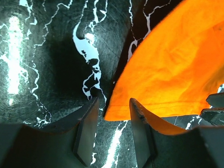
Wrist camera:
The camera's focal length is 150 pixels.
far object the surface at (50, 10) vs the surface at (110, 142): The surface at (110, 142).
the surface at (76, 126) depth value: 7.8cm.
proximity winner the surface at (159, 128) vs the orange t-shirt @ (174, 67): The surface at (159, 128).
